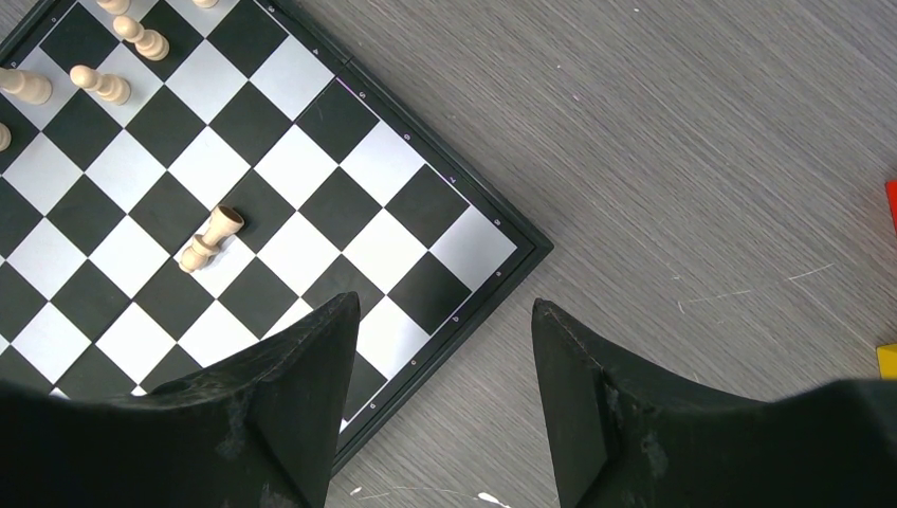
between the board at (259, 127) and the pale pawn at (150, 44), the one farther from the fingertips is the pale pawn.
To get the pale pawn at (150, 44) to the position of the toppled pawn at (225, 222), move it in camera terms 4.5 cm right, 10.0 cm down and 0.3 cm back.
